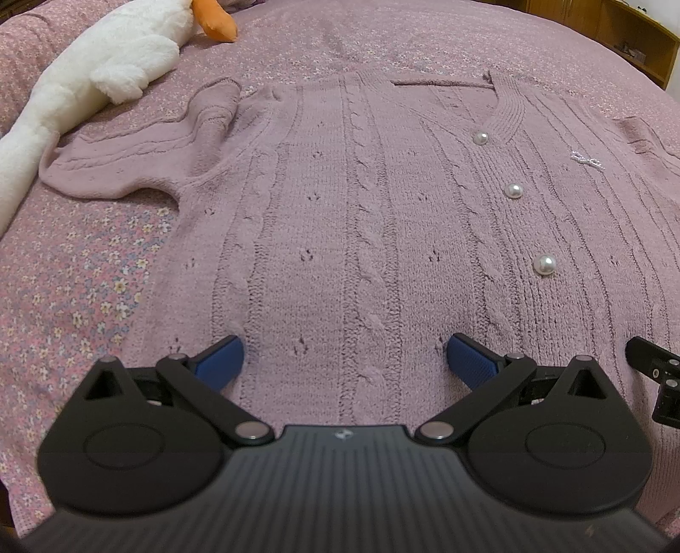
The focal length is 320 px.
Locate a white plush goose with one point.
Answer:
(98,81)

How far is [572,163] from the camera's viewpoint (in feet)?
0.712

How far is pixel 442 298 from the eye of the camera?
0.503ft

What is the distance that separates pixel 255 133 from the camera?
25.5 centimetres

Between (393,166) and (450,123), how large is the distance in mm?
89

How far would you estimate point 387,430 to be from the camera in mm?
58

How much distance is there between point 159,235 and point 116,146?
0.220 meters

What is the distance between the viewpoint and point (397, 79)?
1.051 feet

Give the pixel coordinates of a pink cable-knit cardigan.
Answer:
[340, 221]

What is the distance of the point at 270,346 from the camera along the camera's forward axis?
14.3 centimetres

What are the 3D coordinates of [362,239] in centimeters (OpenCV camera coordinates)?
(1.0, -1.4, 17.6)

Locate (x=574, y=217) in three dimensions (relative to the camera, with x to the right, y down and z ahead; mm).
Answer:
(167, -34, 184)

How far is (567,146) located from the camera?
231mm

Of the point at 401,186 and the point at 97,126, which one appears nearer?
the point at 401,186

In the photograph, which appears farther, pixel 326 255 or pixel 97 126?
pixel 97 126

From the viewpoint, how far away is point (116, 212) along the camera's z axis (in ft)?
0.706

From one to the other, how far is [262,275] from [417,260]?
3.27 inches

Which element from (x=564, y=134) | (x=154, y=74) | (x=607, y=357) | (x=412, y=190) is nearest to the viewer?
(x=607, y=357)

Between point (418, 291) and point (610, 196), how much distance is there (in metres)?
0.206
